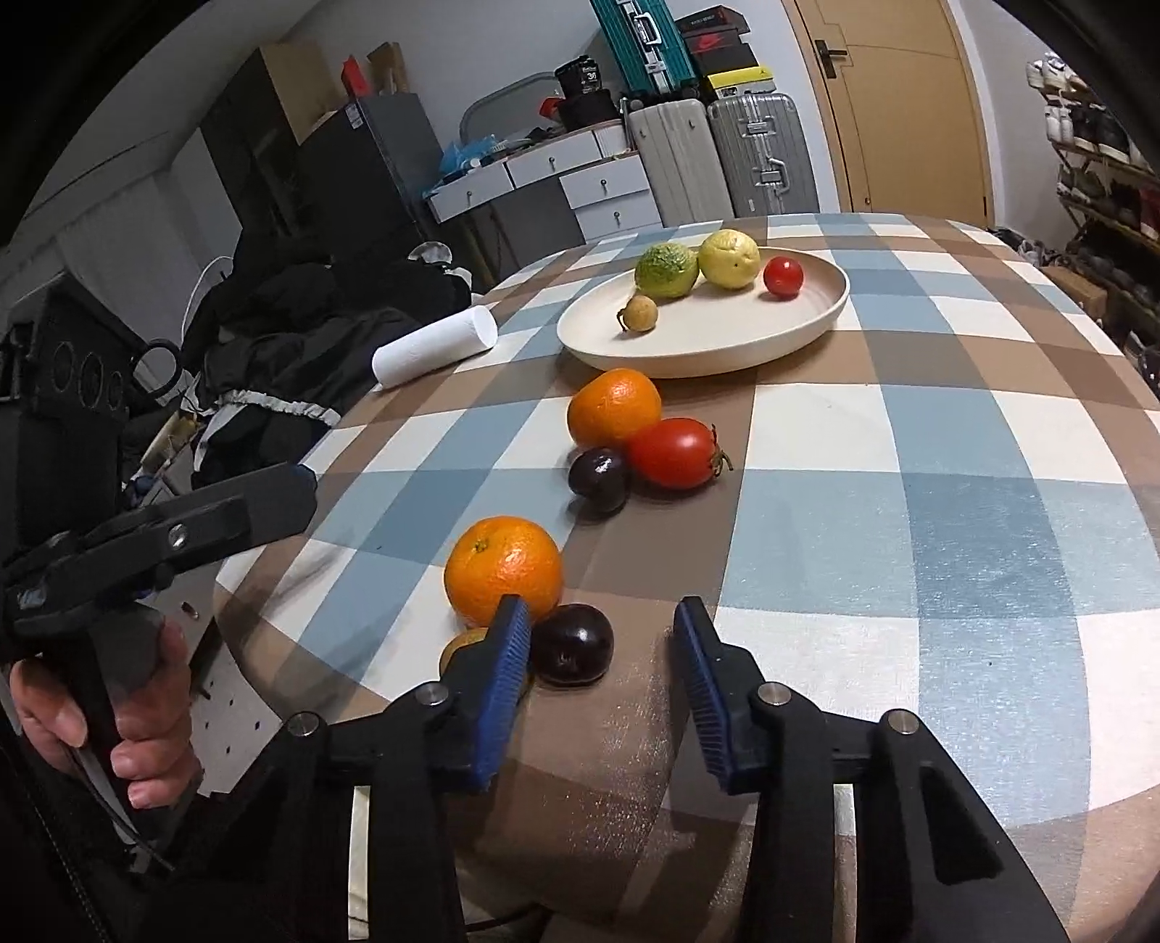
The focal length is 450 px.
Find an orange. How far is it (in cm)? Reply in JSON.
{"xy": [502, 570], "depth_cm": 13.6}
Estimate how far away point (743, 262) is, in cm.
27.6
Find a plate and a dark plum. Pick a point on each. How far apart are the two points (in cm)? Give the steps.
Plate: pixel (726, 349), depth ≈ 19.6 cm
Dark plum: pixel (571, 643), depth ≈ 12.2 cm
Gap in the image plane ≈ 13.0 cm
Depth gap = 19.6 − 12.2 = 7.4 cm
Distance = √(gap in the image plane² + depth gap²) = √(13.0² + 7.4²) = 15.0 cm
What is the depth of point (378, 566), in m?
0.209
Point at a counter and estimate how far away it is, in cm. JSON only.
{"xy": [943, 450], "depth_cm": 14.6}
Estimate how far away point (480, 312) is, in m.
0.369
